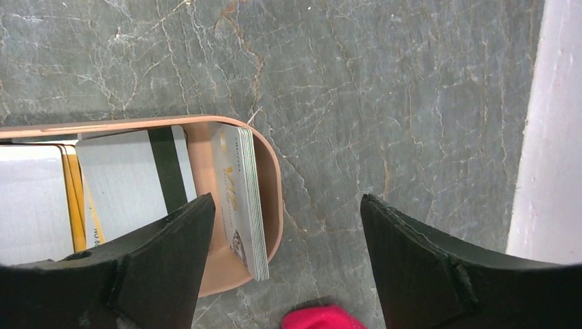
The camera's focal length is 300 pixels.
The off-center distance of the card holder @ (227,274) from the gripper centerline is 0.04 m left.
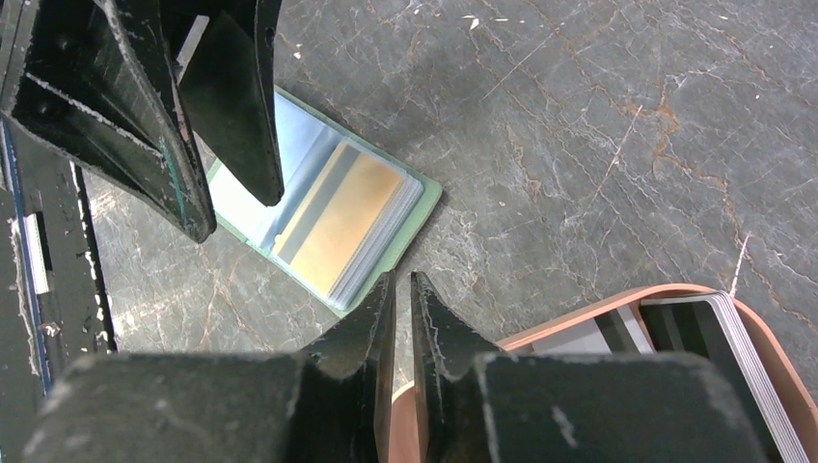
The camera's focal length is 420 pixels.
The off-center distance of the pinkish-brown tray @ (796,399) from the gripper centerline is 0.16 m right.
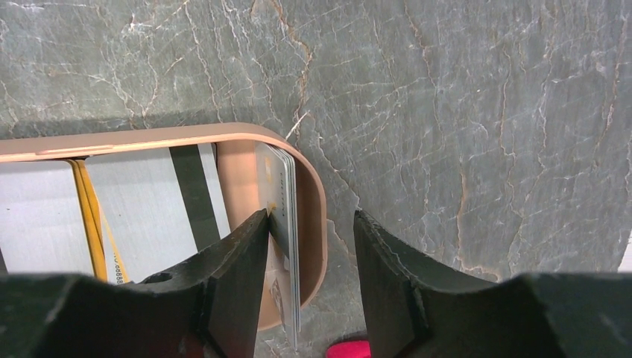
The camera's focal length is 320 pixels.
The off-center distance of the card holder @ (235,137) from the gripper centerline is 0.03 m left.
